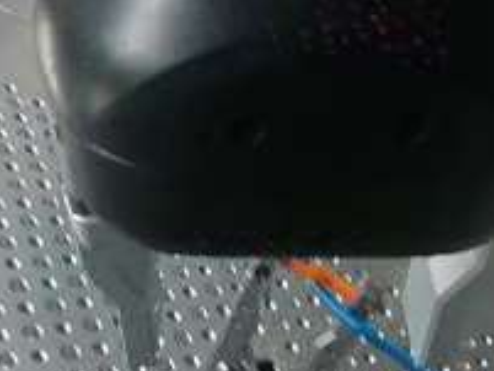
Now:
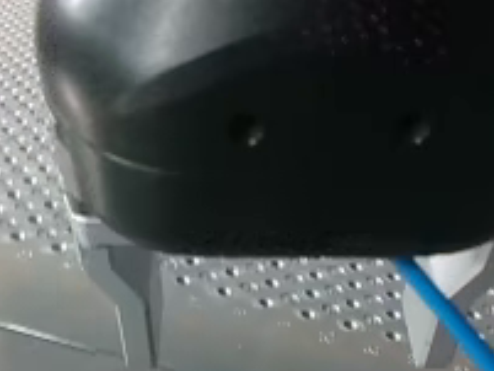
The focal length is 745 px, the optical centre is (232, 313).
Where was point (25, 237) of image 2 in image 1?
out of view
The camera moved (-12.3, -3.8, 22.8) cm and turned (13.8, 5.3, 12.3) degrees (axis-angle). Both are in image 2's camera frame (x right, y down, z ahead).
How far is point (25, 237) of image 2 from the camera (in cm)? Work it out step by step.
In image 1: out of view, so can't triangulate
Depth by eye ≈ 34.9 cm
